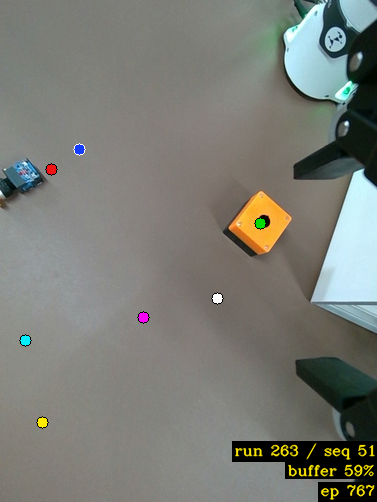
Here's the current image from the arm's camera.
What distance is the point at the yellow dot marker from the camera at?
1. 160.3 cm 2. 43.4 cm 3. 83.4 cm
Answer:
2. 43.4 cm
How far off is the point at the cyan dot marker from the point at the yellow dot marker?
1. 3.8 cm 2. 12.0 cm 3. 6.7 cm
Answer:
2. 12.0 cm
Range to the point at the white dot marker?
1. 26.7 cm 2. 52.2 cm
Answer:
2. 52.2 cm
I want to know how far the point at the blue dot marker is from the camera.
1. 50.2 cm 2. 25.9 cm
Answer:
1. 50.2 cm
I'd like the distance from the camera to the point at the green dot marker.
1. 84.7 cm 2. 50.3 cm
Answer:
2. 50.3 cm
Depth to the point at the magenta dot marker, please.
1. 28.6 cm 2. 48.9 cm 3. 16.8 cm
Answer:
2. 48.9 cm
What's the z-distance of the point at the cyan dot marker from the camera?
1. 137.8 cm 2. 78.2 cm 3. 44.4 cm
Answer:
3. 44.4 cm
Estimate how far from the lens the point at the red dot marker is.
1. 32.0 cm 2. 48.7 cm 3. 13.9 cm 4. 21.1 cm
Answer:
2. 48.7 cm
